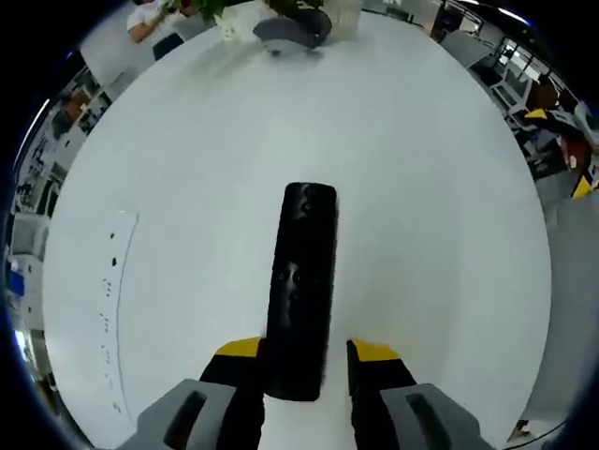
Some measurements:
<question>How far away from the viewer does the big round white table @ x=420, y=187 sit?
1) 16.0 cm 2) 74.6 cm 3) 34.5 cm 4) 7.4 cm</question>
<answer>1) 16.0 cm</answer>
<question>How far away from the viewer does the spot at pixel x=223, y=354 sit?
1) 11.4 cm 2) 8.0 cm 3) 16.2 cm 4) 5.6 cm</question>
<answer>2) 8.0 cm</answer>
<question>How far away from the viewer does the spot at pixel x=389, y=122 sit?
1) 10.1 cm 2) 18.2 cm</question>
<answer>2) 18.2 cm</answer>
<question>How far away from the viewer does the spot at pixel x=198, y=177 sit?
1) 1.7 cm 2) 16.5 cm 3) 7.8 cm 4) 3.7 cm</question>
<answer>2) 16.5 cm</answer>
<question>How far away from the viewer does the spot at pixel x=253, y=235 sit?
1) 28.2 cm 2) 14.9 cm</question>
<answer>2) 14.9 cm</answer>
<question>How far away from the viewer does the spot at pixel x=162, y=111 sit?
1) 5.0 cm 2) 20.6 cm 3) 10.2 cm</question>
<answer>2) 20.6 cm</answer>
